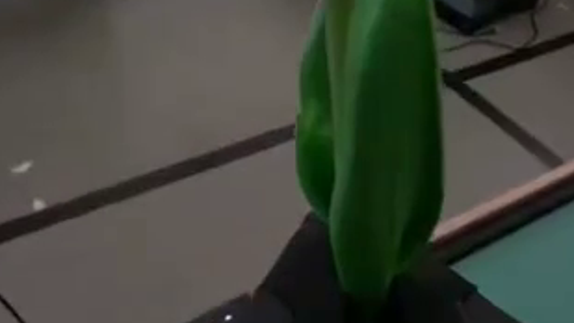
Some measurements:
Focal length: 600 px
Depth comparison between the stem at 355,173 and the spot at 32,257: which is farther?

spot at 32,257

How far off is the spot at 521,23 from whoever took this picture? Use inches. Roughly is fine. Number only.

104

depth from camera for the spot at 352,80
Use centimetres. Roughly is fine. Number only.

7

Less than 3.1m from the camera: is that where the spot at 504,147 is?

Yes.

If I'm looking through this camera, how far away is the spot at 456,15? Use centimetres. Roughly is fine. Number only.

257

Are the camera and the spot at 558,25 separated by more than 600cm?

No.

